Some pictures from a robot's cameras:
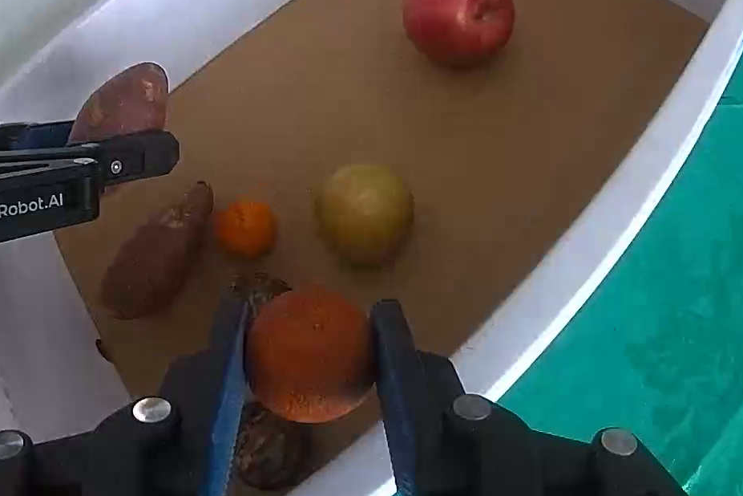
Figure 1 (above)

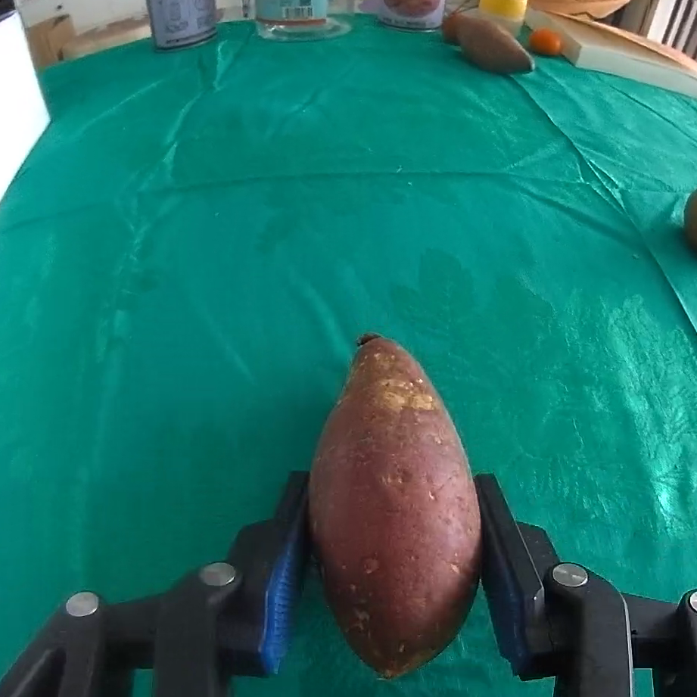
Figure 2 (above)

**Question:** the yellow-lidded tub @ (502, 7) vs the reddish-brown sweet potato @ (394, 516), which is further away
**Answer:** It's the yellow-lidded tub.

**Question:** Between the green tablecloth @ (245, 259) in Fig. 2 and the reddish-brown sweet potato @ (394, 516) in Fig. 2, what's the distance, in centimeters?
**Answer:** It's about 12.9cm.

